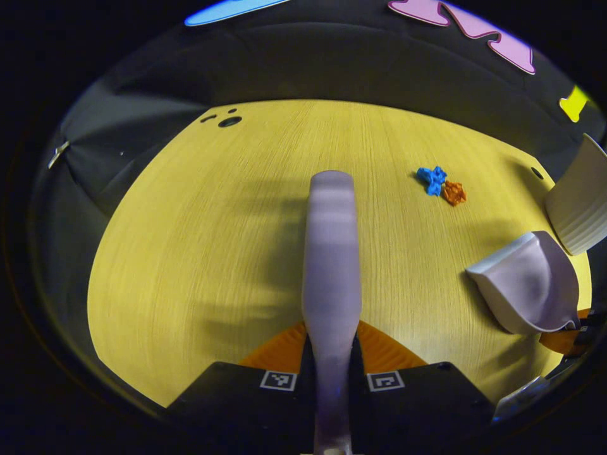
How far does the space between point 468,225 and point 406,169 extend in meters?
0.124

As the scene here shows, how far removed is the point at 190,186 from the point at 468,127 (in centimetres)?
64.6

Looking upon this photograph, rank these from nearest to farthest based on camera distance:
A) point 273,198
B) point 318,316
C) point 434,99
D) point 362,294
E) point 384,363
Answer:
point 384,363, point 318,316, point 362,294, point 273,198, point 434,99

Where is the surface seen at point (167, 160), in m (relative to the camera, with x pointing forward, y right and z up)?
(0.307, -0.268, 0.146)

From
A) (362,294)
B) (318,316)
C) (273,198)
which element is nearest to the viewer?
(318,316)

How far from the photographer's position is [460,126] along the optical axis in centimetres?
34.5

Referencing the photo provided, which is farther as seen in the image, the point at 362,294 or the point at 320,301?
the point at 362,294

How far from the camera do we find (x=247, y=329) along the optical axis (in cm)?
15.1

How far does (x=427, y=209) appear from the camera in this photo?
0.208m

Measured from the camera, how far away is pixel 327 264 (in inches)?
4.62

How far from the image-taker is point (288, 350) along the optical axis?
9.5 cm

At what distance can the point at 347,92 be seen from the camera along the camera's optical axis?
36.6 cm

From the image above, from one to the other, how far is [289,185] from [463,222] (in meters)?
0.224

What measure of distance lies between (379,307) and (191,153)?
38.8cm

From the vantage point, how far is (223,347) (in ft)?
0.463

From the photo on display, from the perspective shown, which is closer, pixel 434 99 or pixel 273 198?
pixel 273 198

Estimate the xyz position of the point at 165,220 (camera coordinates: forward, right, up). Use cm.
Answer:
(22.4, -18.3, 1.1)

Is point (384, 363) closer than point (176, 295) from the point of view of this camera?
Yes

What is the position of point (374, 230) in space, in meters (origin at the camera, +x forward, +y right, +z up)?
(0.198, 0.072, -0.003)

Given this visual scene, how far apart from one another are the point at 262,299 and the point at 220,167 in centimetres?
21.6

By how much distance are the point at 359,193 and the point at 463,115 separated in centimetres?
43.6

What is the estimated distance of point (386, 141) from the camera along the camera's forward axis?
28.7 centimetres

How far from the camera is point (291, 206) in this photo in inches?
8.66
